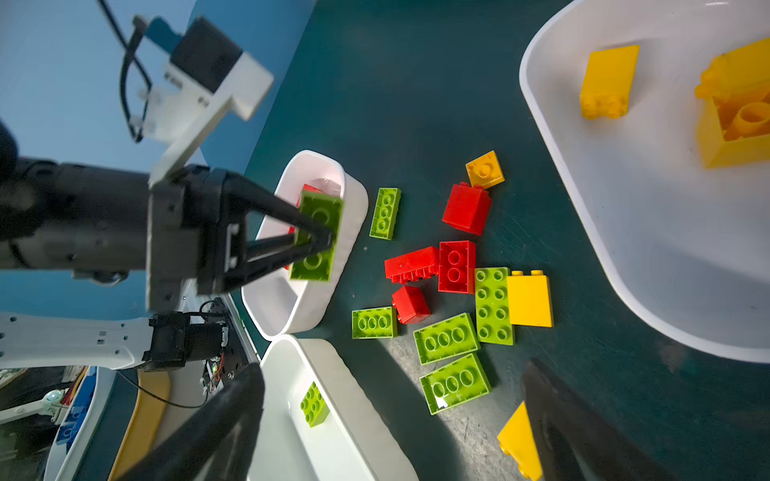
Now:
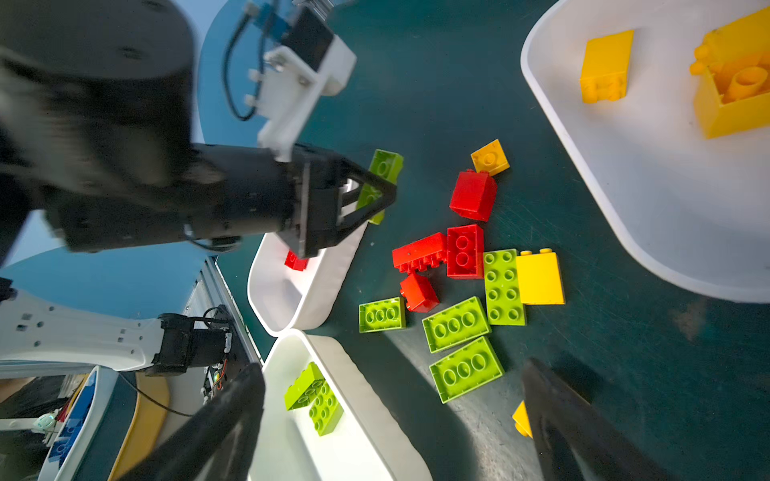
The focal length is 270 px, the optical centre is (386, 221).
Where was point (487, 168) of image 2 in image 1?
[482, 181]
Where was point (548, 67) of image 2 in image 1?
[549, 79]
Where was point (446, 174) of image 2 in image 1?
[440, 182]
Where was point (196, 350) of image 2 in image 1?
[193, 345]
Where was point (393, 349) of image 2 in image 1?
[385, 355]
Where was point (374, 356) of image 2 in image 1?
[367, 361]
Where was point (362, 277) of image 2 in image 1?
[355, 282]
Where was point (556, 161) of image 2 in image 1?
[552, 178]
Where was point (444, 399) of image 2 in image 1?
[433, 411]
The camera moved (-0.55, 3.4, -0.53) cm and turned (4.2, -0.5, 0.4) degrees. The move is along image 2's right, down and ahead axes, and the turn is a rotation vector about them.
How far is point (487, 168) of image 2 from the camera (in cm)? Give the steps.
In image 1: (482, 181)
Lens distortion: small
With the camera's turn undone = (482, 181) rotated by (-4.2, 0.5, -0.4) degrees = (484, 200)
Shift in y = 200 - 168 = 32 px
Pixels from centre = 200 - 221 = -21 px
Depth = (focal length * move down - pixels from centre * move ahead) / shift = (270 * 3.4 - (-21) * (-0.53)) / 32 = (918 - 11.13) / 32 = 906.87 / 32 = 28.3 cm
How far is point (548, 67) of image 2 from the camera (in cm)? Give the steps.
In image 1: (549, 79)
Lens distortion: small, but non-square pixels can throw off triangulation
Estimated depth ~ 25.2 cm
